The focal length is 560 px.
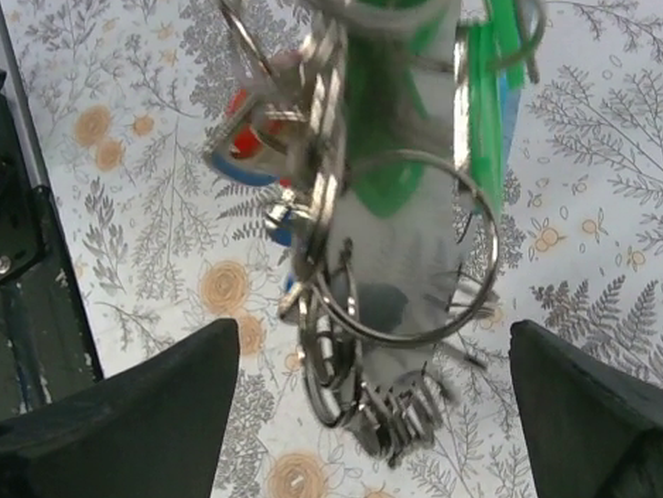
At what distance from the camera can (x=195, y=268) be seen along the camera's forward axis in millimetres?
424

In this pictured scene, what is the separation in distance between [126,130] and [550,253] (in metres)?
0.36

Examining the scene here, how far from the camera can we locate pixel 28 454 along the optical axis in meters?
0.06

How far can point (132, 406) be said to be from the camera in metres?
0.09

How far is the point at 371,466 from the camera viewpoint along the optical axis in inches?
13.14

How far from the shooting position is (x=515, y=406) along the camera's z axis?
1.032 feet

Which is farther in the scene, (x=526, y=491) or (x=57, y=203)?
(x=57, y=203)

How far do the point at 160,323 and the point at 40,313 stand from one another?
116 mm

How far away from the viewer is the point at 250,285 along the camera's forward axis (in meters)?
0.40

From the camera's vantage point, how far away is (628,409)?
8.2 cm

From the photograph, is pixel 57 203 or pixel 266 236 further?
pixel 57 203

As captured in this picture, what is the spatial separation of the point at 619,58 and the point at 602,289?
0.16m

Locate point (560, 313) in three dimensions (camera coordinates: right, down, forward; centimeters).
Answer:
(13.7, 3.9, 32.1)

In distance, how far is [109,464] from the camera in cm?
8.1

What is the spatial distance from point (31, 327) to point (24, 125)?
19.9 centimetres

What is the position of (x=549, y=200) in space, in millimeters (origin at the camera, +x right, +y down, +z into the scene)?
(139, -31, 344)

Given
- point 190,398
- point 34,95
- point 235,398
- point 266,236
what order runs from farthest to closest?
point 34,95 > point 266,236 > point 235,398 > point 190,398

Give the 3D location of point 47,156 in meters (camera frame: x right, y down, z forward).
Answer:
(-0.254, -0.083, 0.518)

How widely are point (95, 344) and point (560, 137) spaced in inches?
14.58

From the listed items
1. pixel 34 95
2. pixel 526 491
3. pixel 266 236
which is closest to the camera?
pixel 526 491

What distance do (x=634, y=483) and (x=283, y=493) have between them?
30.8 centimetres

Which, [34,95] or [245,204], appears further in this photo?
[34,95]

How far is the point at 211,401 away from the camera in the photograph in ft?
0.42
